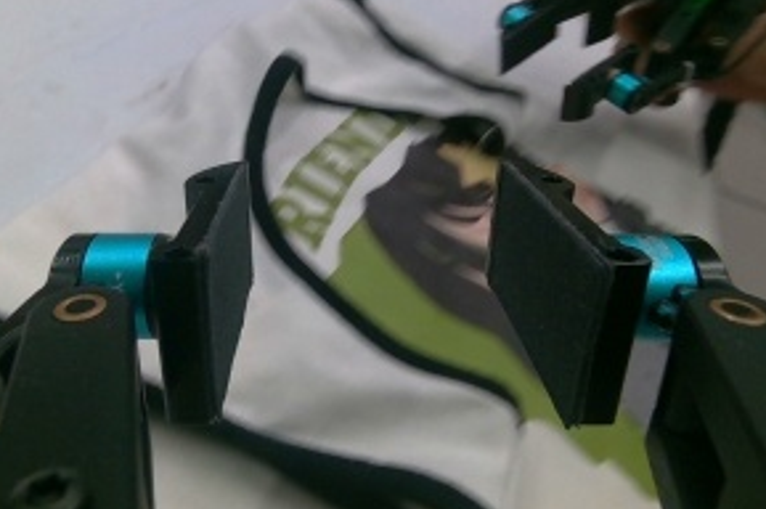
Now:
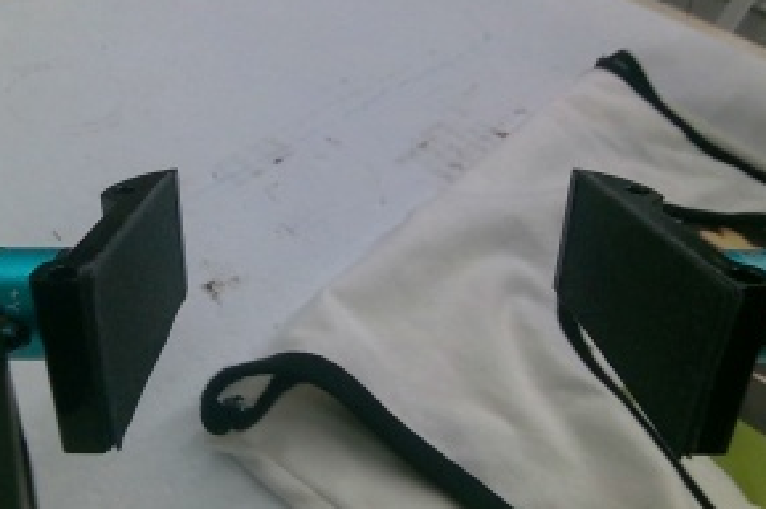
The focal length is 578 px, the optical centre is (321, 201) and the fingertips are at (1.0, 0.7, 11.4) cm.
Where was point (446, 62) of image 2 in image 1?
out of view
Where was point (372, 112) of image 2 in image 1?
[106, 54]
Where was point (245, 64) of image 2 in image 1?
out of view
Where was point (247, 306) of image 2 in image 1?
out of view
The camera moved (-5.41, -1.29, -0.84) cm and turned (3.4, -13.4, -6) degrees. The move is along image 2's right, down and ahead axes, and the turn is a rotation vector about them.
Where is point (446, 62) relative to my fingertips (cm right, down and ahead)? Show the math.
In image 1: out of view, so can't triangulate
Depth: about 35.5 cm
Right of the camera = (x - centre x) * depth / focal length = (446 - 321) * 35.5 / 578 = 7.7 cm
Down from the camera = (y - centre y) * depth / focal length = (62 - 201) * 35.5 / 578 = -8.5 cm
Offset = (right, down, depth) - fingertips = (7.7, -8.5, 35.5) - (1.0, 0.7, 11.4) = (6.7, -9.2, 24.1) cm
Between the fingers? no
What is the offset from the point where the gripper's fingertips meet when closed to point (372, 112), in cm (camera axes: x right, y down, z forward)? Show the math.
In image 1: (106, 54)
Lens distortion: small
With the camera's turn undone = (106, 54) rotated by (-3.4, 13.4, 6) degrees = (265, 83)
Parallax in x = 265 - 372 = -107 px
Pixels from centre = 265 - 321 = -56 px
Depth = (focal length * move right - pixels from centre * move ahead) / parallax = (578 * (-5.41) - (-56) * (-0.84)) / (-107) = (-3126.98 - 47.04) / (-107) = -3174.02 / (-107) = 29.7 cm
Right of the camera = (x - centre x) * depth / focal length = (372 - 321) * 29.7 / 578 = 2.6 cm
Down from the camera = (y - centre y) * depth / focal length = (112 - 201) * 29.7 / 578 = -4.6 cm
Offset = (right, down, depth) - fingertips = (2.6, -4.6, 29.7) - (1.0, 0.7, 11.4) = (1.6, -5.3, 18.3) cm
Between the fingers? no
